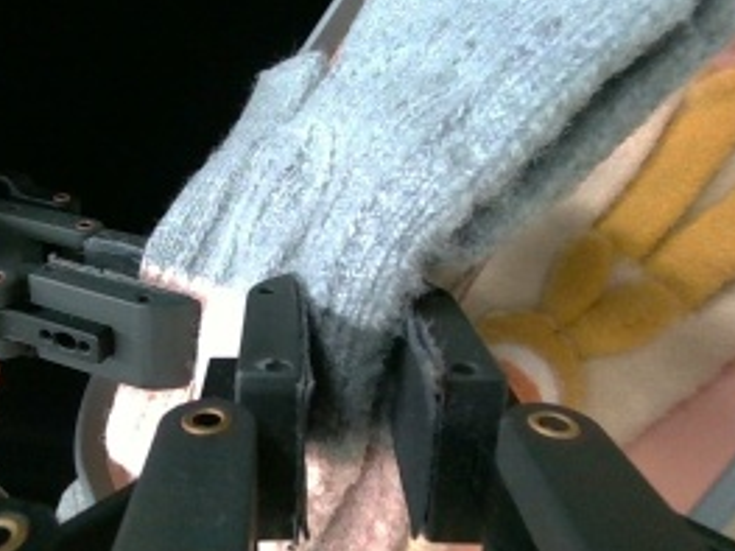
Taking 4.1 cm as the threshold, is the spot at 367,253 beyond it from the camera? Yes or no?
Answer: Yes.
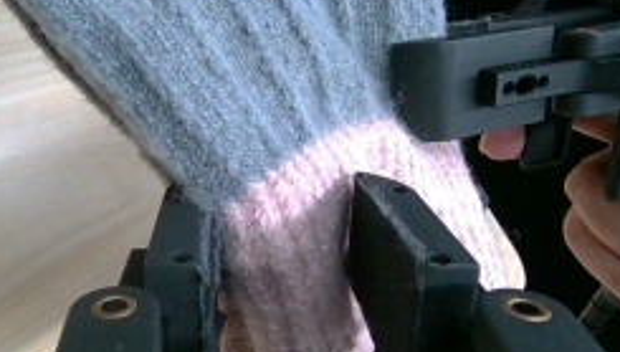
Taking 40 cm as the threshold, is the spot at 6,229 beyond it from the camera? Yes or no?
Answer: No.
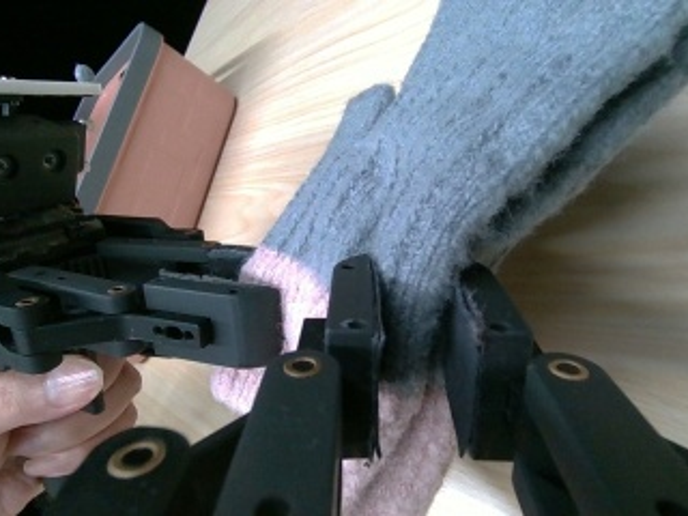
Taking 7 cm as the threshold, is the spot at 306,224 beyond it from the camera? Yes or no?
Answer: Yes.
